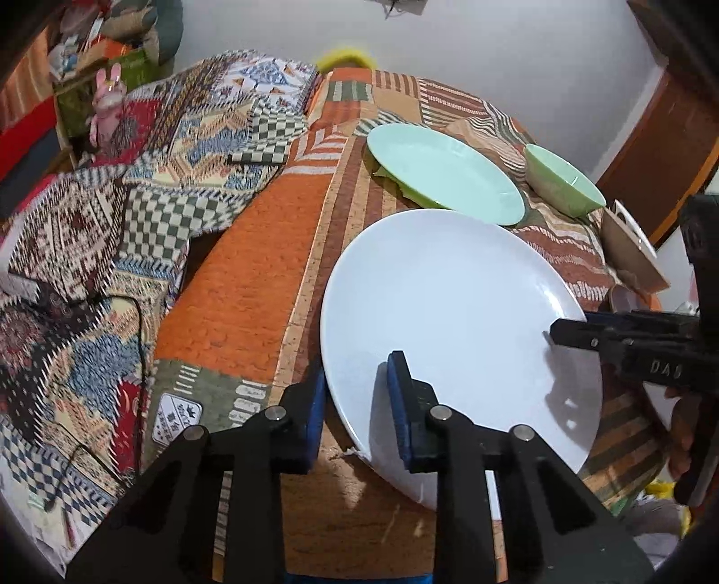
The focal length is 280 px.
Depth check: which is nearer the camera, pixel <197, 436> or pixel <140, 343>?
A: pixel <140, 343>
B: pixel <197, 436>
B
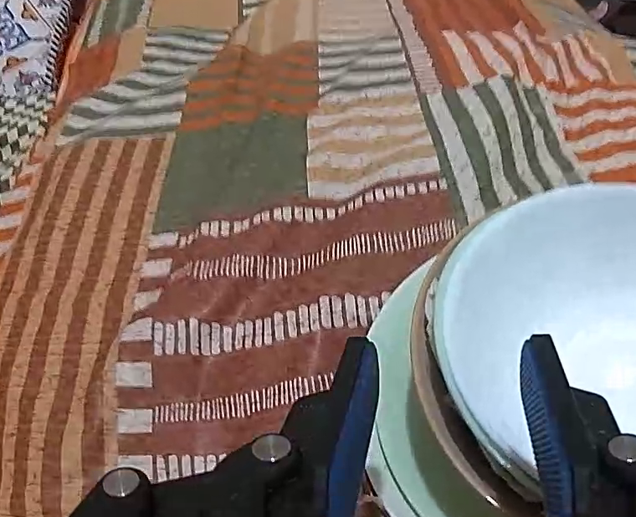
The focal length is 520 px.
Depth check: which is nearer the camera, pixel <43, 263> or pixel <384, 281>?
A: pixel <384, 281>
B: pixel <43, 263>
A
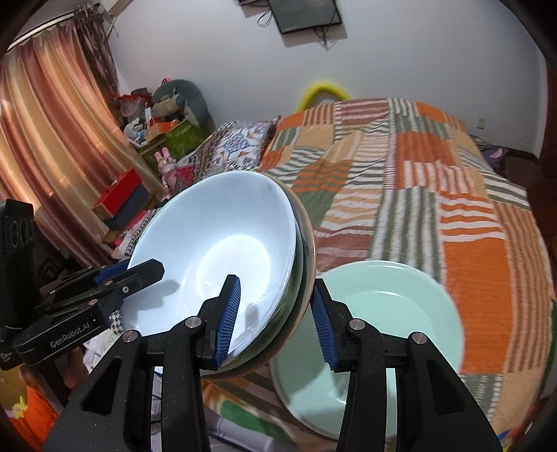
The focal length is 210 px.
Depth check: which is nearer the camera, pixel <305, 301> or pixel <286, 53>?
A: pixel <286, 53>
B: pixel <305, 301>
B
